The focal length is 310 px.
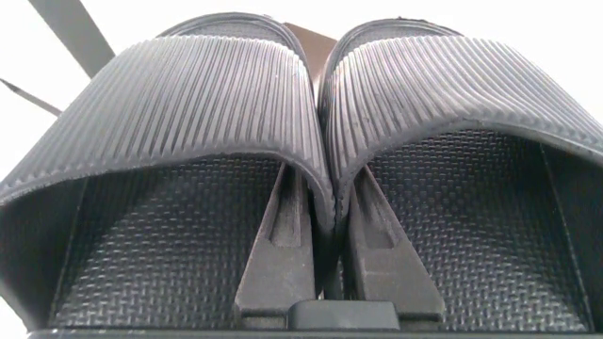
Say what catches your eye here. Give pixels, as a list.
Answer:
- black slippers (188, 104)

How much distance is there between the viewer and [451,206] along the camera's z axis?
11.9cm

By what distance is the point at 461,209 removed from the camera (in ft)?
0.389
